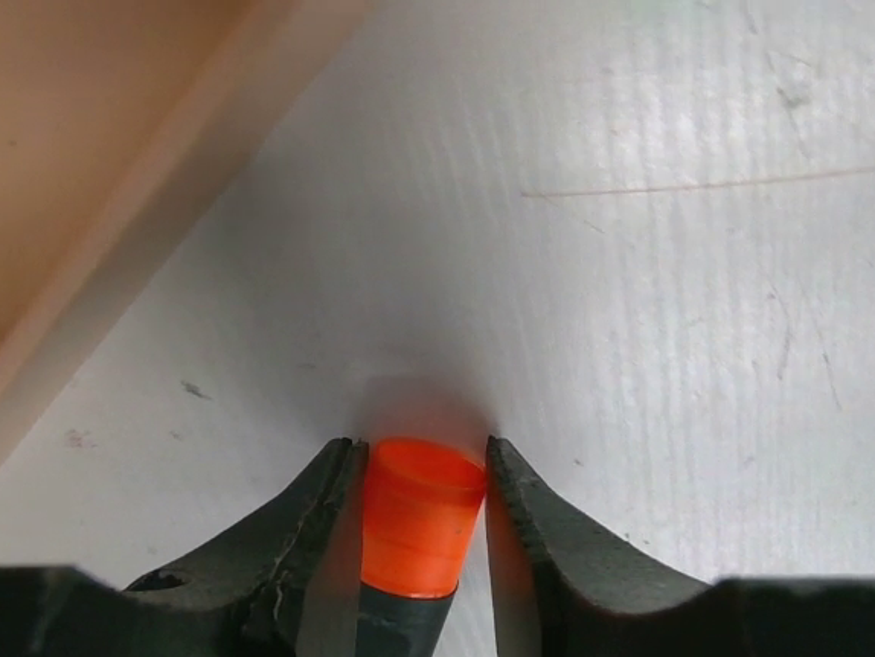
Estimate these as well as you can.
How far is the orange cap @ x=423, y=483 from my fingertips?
1.4 centimetres
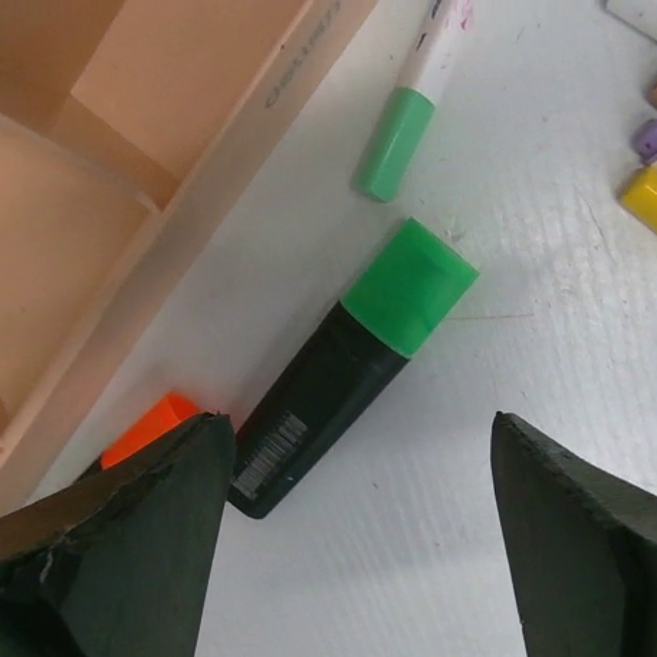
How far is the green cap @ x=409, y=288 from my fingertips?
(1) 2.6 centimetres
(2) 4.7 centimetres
(2) 4.7 centimetres
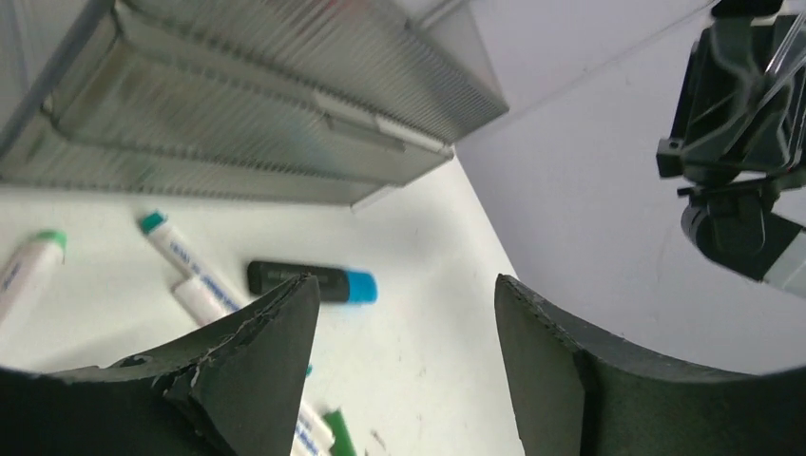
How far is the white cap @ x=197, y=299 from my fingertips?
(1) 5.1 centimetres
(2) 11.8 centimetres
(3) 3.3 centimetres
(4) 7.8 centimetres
(2) 11.8 centimetres
